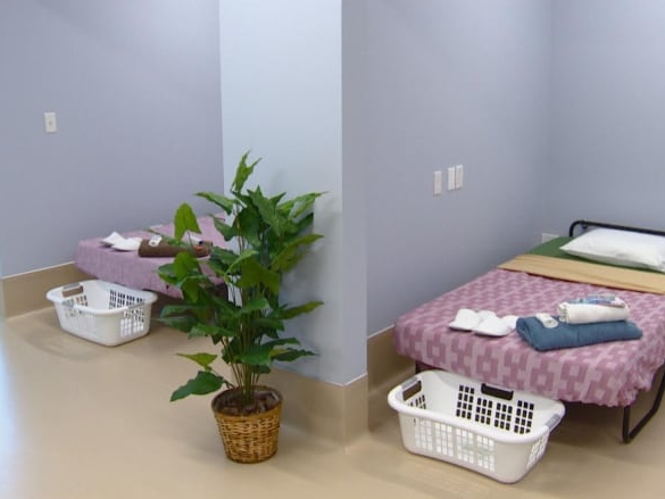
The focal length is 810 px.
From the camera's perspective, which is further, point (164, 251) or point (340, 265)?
point (164, 251)

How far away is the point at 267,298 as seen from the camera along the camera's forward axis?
3149 millimetres

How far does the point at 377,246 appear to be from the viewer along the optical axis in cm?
364

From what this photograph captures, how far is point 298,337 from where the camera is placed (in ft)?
10.9

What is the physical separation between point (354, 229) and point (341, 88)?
0.54 m

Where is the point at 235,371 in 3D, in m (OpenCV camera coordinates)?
(-0.38, 0.48, 3.25)

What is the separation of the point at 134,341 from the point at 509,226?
88.5 inches

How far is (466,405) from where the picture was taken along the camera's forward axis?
3.34 metres

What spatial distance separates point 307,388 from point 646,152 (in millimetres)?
2647

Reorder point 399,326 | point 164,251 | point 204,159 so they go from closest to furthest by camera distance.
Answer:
1. point 399,326
2. point 164,251
3. point 204,159

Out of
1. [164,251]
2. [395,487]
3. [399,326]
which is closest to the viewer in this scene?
[395,487]

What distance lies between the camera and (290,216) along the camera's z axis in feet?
9.98

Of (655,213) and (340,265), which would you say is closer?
(340,265)

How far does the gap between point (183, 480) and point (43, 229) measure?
2455 millimetres

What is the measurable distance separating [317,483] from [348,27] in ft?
5.50

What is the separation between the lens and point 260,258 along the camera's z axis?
3.12m

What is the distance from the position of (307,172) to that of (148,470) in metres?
1.29

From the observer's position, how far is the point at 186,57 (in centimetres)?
551

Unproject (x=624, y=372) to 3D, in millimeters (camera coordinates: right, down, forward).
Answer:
(1101, 463, 2997)

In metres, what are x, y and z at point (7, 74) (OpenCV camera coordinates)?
(-1.83, -0.99, 4.67)

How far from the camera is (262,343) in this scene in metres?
3.37

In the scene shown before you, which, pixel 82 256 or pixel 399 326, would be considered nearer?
pixel 399 326

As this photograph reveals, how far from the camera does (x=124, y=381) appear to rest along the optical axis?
13.0 feet
